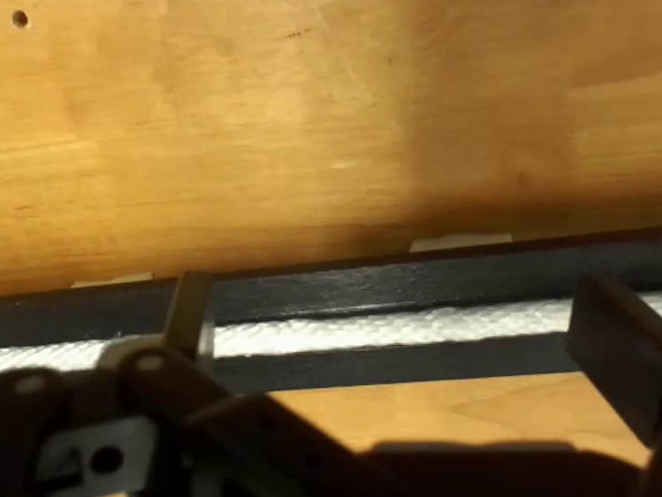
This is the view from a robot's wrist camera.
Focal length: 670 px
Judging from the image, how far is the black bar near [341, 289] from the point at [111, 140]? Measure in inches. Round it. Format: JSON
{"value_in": 6}

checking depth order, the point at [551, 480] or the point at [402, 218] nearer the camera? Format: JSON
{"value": "point at [551, 480]"}

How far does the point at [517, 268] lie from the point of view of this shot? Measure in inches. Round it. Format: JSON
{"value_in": 13}

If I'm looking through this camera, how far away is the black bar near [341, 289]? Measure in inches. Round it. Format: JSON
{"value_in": 13}

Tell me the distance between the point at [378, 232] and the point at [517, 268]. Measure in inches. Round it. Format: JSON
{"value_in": 3}

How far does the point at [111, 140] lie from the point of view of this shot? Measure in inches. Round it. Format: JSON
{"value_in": 15}

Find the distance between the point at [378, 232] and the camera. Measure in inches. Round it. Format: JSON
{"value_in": 15}

